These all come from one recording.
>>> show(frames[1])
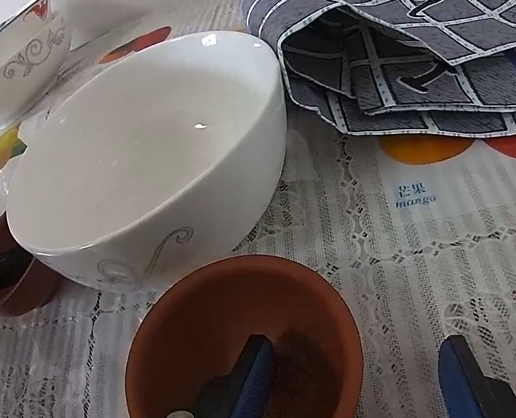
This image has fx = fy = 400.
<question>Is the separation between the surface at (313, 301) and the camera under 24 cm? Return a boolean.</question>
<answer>True</answer>
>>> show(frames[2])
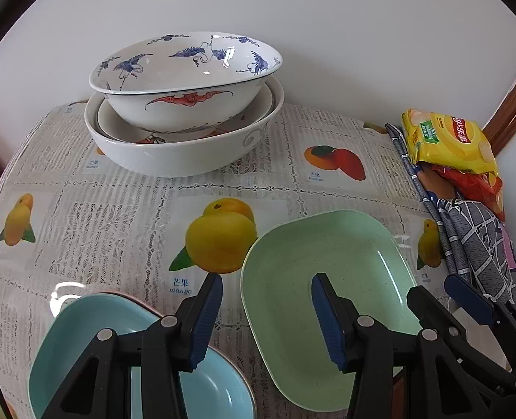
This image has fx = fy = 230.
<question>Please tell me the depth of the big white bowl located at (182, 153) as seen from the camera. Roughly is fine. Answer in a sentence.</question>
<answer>I'd estimate 15 cm.</answer>
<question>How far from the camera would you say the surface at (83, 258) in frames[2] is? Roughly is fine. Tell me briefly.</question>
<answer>15 cm from the camera.</answer>
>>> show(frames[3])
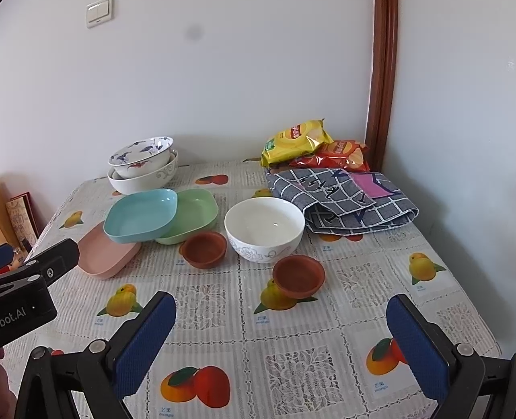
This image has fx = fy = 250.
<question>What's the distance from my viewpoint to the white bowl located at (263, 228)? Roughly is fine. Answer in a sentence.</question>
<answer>The depth is 42 cm.</answer>
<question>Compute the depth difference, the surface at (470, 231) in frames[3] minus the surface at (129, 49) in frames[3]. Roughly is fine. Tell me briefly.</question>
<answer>Just about -13 cm.</answer>
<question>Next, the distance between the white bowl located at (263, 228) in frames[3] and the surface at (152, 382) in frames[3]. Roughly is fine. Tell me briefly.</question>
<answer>Roughly 29 cm in a straight line.</answer>
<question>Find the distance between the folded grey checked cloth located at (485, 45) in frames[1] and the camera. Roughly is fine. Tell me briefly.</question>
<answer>16 cm, roughly.</answer>
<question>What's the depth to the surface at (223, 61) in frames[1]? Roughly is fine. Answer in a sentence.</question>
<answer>The surface at (223, 61) in frames[1] sits about 17 cm away.</answer>
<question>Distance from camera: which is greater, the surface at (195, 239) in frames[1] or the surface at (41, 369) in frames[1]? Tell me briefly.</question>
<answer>The surface at (41, 369) in frames[1], by depth.</answer>
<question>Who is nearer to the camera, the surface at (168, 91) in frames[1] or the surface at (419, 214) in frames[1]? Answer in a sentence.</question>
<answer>The surface at (419, 214) in frames[1] is nearer the lens.</answer>
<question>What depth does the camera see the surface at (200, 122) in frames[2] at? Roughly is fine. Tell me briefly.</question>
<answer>Depth: 16 cm.</answer>
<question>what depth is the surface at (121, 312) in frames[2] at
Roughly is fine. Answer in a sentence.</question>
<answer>That's 12 cm.</answer>
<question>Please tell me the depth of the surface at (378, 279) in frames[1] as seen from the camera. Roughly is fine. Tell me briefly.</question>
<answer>Looks like 13 cm.</answer>
